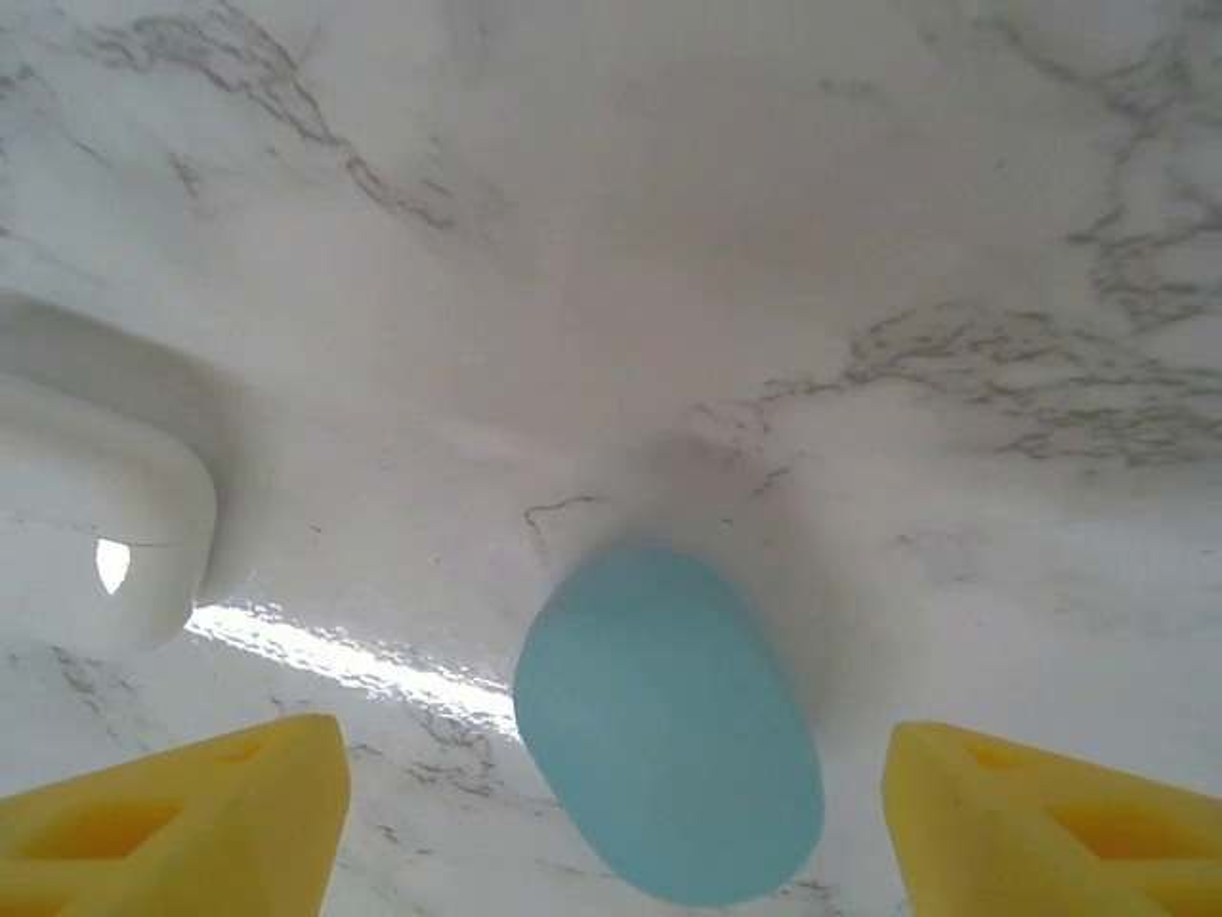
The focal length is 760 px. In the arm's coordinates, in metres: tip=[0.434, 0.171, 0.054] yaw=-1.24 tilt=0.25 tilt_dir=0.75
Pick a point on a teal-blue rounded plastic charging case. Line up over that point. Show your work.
Teal-blue rounded plastic charging case: at (659, 715)
Where the gripper would land: (628, 675)
Error right in the image ≈ 0.004 m
Error up in the image ≈ -0.007 m
Image right, in the arm's axes = (cos(yaw), sin(yaw)) = (cos(-1.24), sin(-1.24)) = (0.325, -0.946)
Image up, in the arm's axes = (-sin(yaw), cos(yaw)) = (0.946, 0.325)
Move = error right × image right + error up × image up = 0.004 × (0.325, -0.946) + (-0.007) × (0.946, 0.325) = (-0.005, -0.006) m
Target = tip + move = (0.434, 0.171) + (-0.005, -0.006) = (0.429, 0.165) m
Distance to move = √((-0.005)² + (-0.006)²) = 0.008 m
Lined up already (within 0.02 m)? 0.008 < 0.02, so yes
